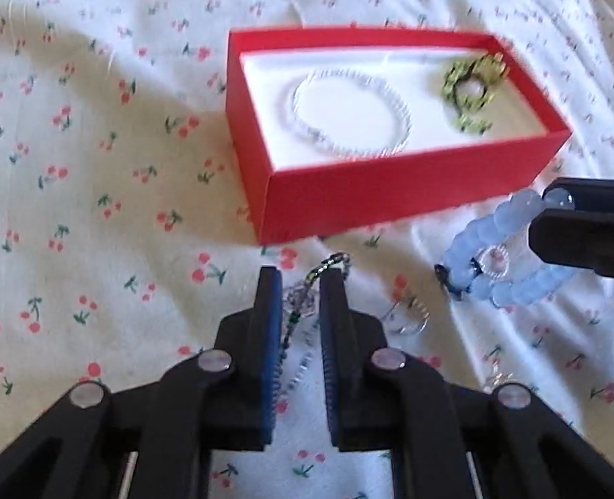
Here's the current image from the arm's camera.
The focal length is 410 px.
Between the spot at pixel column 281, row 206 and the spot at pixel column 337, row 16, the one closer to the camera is the spot at pixel column 281, row 206.
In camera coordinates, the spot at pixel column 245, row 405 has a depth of 7.6 cm.
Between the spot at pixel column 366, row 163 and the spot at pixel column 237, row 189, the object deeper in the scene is the spot at pixel column 237, row 189.
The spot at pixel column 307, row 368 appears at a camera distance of 18.2 cm.
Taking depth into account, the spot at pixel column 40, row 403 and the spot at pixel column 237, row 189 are 14.5 cm apart.
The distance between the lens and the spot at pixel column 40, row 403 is 15.1 cm.
